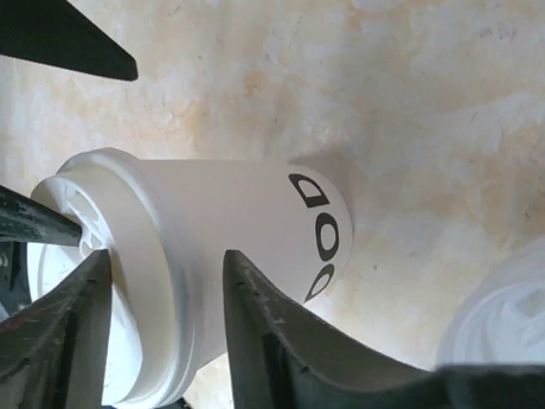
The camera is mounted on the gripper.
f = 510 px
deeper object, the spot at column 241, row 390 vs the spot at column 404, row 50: The spot at column 404, row 50
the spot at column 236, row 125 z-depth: 26.8 centimetres
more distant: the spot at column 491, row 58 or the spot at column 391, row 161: The spot at column 391, row 161
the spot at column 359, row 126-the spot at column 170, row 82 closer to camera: The spot at column 359, row 126
